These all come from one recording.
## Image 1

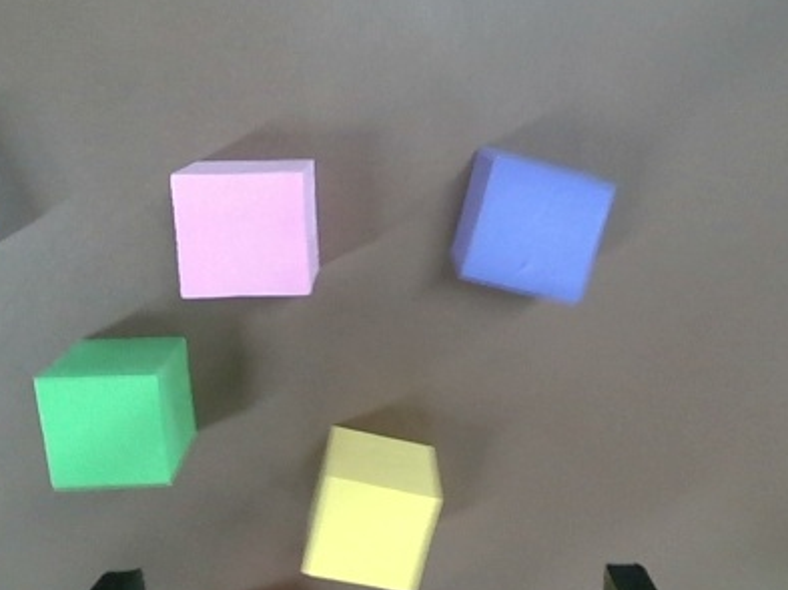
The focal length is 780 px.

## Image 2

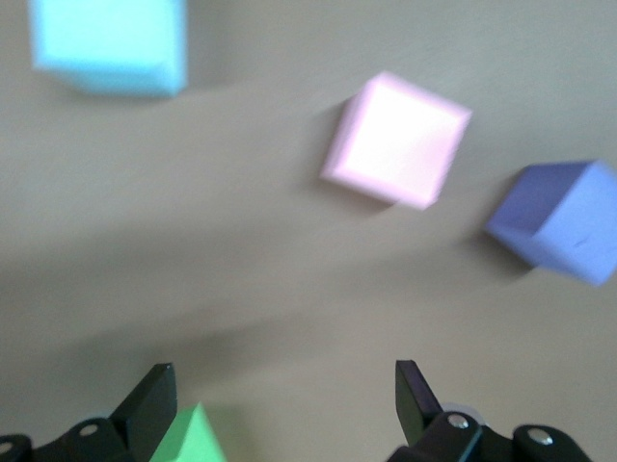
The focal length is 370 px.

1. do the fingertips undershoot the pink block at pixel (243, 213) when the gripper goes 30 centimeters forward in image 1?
No.
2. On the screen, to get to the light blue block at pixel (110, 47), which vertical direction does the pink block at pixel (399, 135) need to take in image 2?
Up.
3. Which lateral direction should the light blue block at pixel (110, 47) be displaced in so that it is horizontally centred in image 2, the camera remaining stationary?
Right.
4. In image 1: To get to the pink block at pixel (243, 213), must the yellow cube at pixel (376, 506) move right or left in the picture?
Left.
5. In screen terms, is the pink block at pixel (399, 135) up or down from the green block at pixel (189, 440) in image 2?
Up.
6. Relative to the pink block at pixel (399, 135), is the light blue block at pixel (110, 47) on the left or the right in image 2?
Left.
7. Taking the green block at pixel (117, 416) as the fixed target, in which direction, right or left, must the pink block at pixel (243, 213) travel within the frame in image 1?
Left.
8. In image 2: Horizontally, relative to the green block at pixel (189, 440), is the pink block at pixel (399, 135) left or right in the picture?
Right.
